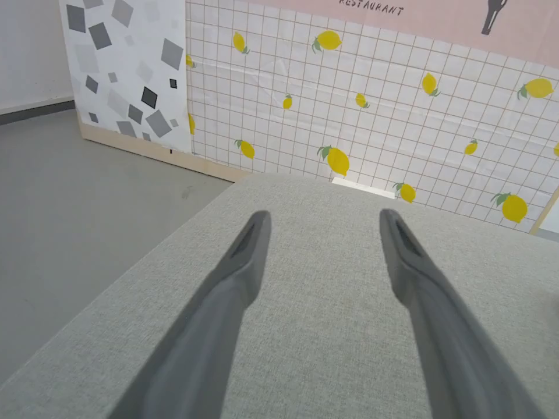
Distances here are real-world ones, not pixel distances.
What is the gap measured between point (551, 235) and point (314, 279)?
4.036 feet

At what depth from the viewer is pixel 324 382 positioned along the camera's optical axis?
8.24 inches

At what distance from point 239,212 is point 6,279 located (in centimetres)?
69.2

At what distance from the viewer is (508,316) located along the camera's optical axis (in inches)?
10.00

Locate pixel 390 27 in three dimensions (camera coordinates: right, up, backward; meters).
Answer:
(0.303, 0.504, -0.734)

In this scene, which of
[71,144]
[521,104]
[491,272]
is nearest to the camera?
[491,272]

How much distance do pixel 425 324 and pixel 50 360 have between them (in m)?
0.258

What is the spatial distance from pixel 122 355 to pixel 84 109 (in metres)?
1.376

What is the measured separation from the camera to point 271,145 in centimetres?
104.0

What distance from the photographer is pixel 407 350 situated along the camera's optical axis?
22.7cm

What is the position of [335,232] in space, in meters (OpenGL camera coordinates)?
(0.071, -0.029, -0.359)

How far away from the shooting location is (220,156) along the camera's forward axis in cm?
114.6

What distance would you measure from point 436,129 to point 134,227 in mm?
970

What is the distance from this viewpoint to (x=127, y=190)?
1.087 meters

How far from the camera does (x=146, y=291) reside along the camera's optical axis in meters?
0.273

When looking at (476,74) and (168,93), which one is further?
(168,93)

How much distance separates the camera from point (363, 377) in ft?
0.693

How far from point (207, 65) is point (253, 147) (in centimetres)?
31.0

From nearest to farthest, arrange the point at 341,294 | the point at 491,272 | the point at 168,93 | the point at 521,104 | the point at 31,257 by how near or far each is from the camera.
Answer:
the point at 341,294 < the point at 491,272 < the point at 521,104 < the point at 31,257 < the point at 168,93

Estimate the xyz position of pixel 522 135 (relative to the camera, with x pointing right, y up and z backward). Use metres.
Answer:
(0.698, 0.214, -0.731)

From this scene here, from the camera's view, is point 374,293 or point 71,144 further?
point 71,144

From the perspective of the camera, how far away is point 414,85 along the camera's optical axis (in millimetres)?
778

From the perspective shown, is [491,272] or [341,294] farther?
[491,272]
